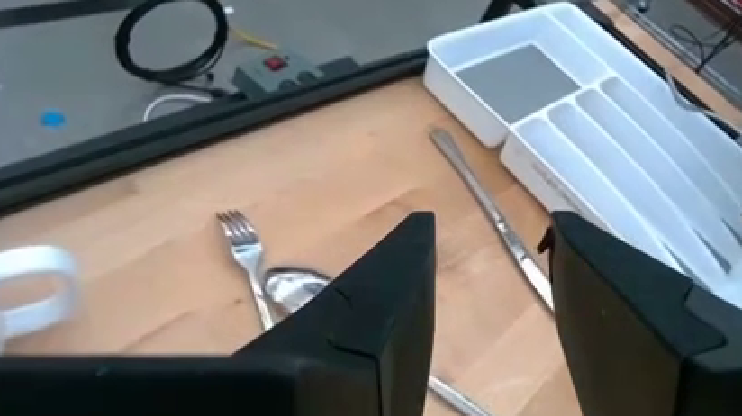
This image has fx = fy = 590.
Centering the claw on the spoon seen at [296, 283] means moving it 0.11 metres left and 0.17 metres down.
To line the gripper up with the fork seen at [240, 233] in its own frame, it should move 0.15 metres left and 0.15 metres down.
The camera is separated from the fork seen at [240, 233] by 0.41 metres.
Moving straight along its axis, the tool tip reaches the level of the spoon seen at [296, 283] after 0.25 metres.
